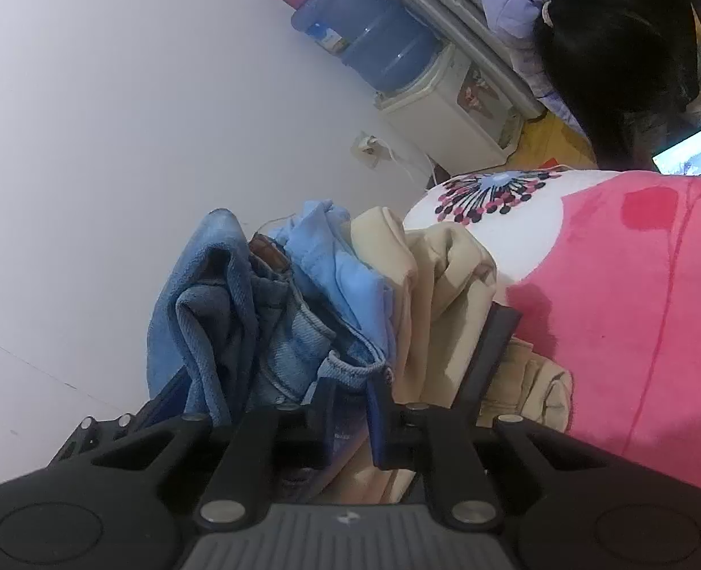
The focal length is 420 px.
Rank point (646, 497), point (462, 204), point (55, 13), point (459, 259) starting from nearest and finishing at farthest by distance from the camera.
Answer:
point (646, 497)
point (459, 259)
point (462, 204)
point (55, 13)

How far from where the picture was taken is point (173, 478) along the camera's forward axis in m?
0.06

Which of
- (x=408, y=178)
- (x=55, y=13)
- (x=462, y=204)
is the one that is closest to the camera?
(x=462, y=204)

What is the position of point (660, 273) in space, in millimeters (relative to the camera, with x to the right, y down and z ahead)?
(177, -9, 197)

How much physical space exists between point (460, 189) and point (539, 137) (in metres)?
1.14

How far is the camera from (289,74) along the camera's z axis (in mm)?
1295

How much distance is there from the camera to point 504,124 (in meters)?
1.39

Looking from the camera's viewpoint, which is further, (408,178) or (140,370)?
(408,178)

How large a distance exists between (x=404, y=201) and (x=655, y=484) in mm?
1497

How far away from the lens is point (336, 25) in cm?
121.0

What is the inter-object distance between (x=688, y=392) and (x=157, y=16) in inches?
59.05

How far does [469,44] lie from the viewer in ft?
3.93

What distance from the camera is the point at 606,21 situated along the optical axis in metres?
0.43

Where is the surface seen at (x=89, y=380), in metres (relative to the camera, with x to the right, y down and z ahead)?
(-0.691, 0.247, 0.962)

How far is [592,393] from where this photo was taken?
20.3 centimetres

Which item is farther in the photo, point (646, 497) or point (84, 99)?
point (84, 99)

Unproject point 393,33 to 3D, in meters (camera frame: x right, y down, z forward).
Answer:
(0.142, -0.828, 1.227)

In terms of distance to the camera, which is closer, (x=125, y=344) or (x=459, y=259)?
(x=459, y=259)

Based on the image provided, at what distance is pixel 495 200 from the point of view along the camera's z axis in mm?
371

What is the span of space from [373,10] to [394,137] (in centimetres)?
47.9

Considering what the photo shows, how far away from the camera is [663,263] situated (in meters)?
0.20

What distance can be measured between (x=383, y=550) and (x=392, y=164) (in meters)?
1.51

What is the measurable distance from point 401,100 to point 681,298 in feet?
4.38
